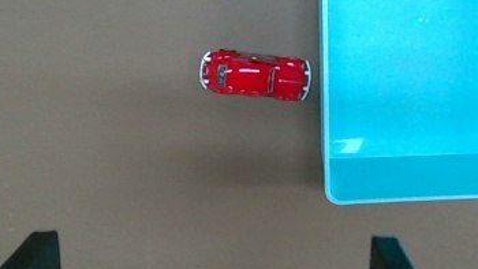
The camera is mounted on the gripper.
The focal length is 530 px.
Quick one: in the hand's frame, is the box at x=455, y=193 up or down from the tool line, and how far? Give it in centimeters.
down: 10.8
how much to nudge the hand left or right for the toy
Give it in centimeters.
right: 1.4
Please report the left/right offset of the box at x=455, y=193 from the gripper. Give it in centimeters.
right: 20.4
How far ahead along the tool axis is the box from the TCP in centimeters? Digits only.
32.2
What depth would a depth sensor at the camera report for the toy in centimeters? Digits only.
53.1
